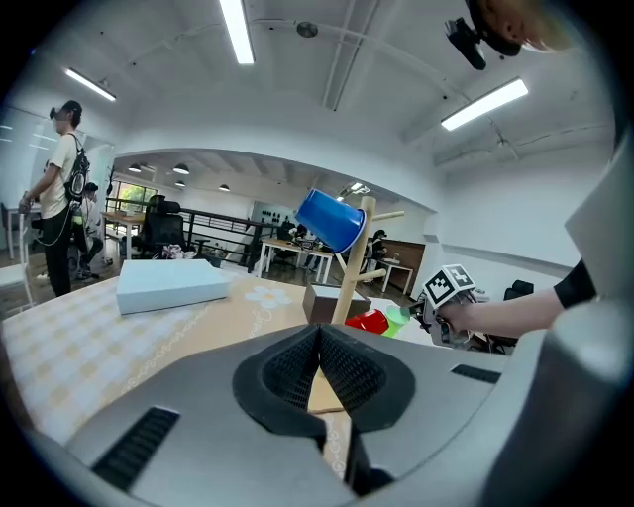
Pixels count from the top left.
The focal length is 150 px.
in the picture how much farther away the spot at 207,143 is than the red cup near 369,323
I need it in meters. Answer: 1.91
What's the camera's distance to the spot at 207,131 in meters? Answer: 2.09
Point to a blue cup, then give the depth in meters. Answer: 329,217, 0.17 m
